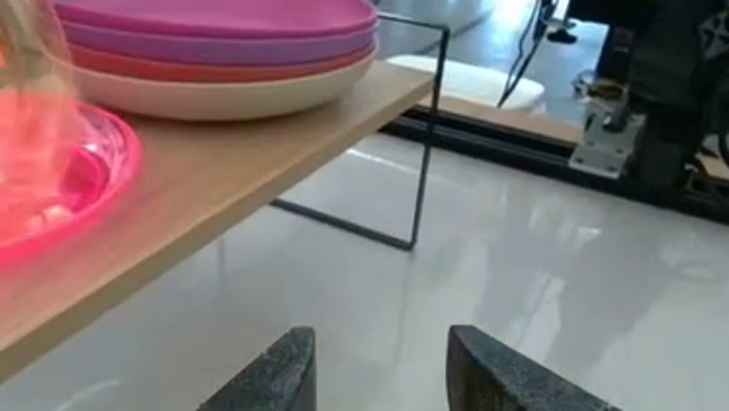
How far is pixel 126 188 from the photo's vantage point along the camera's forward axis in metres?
0.25

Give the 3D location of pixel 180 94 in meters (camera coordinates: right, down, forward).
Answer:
(-0.088, -0.053, 0.303)

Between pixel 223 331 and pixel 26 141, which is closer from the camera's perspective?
pixel 26 141

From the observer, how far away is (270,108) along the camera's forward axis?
32.6cm

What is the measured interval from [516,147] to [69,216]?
558mm

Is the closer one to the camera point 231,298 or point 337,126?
point 337,126

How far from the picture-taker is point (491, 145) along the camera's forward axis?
721 millimetres

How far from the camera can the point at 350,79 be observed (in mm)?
351

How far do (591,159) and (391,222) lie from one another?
244 mm

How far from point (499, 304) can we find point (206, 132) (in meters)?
0.26

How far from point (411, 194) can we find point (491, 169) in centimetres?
11.5

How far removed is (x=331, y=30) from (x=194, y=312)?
0.22 m

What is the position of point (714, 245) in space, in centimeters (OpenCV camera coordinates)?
(31.6, 3.7, 58.9)

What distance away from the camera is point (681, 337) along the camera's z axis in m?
0.46

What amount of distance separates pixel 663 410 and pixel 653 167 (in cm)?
31.1

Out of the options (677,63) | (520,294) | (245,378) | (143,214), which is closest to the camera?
(245,378)

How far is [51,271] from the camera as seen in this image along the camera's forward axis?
22.1 cm

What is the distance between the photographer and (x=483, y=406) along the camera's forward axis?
85 mm

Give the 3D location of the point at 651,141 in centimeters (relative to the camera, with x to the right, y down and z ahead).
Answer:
(27.6, -6.0, 63.4)

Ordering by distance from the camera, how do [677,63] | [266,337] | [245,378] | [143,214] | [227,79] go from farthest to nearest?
1. [677,63]
2. [266,337]
3. [227,79]
4. [143,214]
5. [245,378]

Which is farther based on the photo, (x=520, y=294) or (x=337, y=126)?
(x=520, y=294)

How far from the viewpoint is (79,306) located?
20.7 cm

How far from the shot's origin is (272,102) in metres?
0.32
